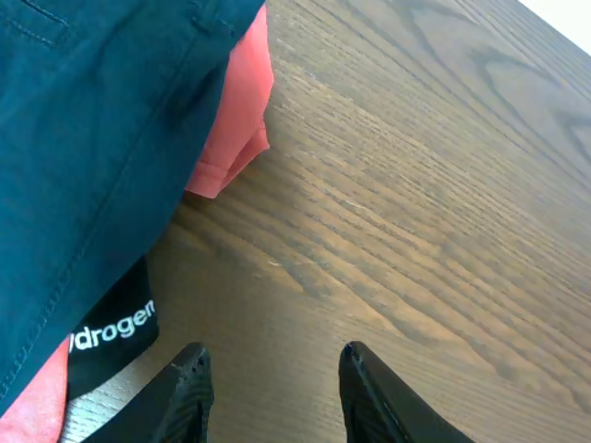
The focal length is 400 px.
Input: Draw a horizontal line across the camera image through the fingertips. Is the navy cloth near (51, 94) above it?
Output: Yes.
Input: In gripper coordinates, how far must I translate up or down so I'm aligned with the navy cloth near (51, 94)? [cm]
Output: It's 4.6 cm up.
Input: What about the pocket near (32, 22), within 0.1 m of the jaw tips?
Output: No
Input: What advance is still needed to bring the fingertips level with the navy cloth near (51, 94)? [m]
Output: About 0.108 m.
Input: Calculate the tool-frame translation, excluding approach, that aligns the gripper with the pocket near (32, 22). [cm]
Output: It's 11.0 cm to the left and 7.5 cm up.
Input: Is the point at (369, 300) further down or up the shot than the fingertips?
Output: In the shot, the point at (369, 300) appears further up.
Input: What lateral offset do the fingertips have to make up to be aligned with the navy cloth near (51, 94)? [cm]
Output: Looks like 9.8 cm to the left.
